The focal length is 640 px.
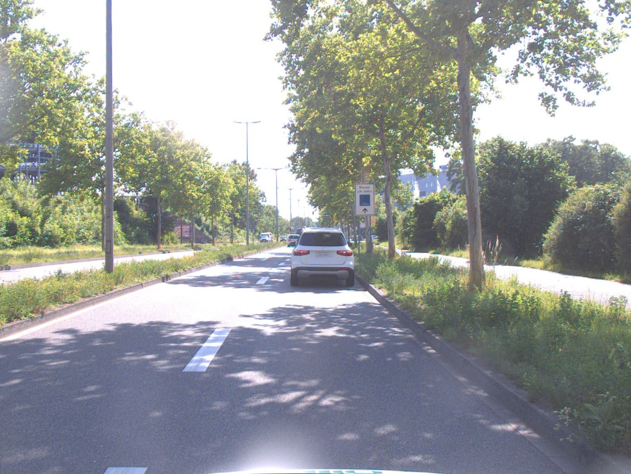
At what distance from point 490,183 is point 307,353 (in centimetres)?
2970

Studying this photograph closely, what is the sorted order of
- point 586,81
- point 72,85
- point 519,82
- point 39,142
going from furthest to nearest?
point 39,142 → point 72,85 → point 519,82 → point 586,81

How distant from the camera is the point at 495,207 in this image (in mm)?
34222

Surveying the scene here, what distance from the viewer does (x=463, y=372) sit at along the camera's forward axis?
7.09 metres

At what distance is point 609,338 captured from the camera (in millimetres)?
8182

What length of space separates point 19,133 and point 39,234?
29.5 metres

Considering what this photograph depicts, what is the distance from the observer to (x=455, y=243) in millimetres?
47937

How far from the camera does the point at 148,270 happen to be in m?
18.2

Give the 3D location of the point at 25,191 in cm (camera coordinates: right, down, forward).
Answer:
(-3074, -456, 6661)

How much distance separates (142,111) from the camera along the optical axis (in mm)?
43461

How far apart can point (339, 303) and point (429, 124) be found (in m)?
19.6

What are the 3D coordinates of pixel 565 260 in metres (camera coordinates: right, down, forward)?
(10.05, 0.92, 25.89)

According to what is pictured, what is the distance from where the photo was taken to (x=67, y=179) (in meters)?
42.8

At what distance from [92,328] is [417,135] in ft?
77.6

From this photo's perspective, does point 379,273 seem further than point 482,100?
No

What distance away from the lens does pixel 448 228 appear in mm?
48344

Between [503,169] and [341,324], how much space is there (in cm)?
2634

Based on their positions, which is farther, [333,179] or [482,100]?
[333,179]

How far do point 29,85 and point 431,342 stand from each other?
28008 mm

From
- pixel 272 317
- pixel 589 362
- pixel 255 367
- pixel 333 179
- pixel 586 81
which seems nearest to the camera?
pixel 589 362

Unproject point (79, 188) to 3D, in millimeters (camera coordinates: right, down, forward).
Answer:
(-17050, -3356, 45473)

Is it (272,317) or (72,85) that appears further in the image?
(72,85)

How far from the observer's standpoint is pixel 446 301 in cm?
970
